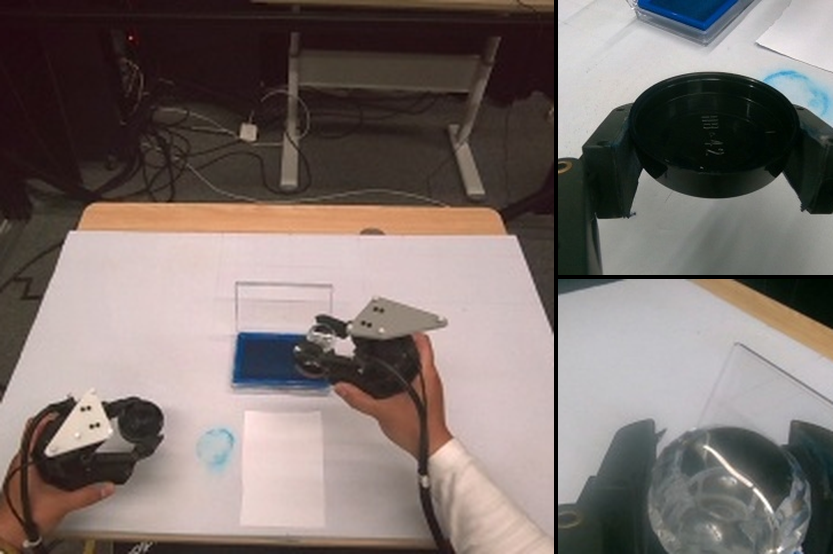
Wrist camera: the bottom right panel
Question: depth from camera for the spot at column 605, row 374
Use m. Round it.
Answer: Approximately 0.38 metres.

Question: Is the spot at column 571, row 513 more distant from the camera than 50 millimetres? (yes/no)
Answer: yes

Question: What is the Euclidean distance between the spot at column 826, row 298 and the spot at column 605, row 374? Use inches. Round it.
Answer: Roughly 51 inches.

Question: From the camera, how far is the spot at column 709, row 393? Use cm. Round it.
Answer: That's 37 centimetres.

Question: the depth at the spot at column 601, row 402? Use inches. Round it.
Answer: Approximately 14 inches.

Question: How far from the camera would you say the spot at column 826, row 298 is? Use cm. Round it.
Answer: Roughly 149 centimetres from the viewpoint.

